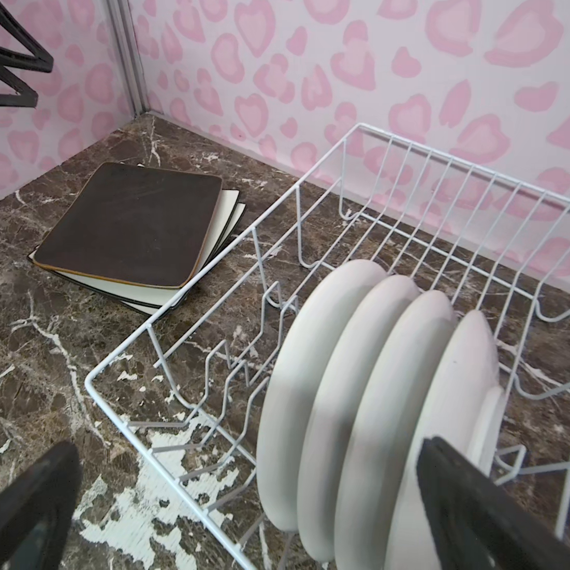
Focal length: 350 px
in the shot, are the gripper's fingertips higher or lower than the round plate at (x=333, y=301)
lower
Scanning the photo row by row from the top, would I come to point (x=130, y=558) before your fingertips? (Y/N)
N
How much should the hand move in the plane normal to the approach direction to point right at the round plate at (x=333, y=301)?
right: 58 millimeters / down: 33 millimeters
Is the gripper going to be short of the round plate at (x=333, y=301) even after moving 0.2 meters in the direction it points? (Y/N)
N
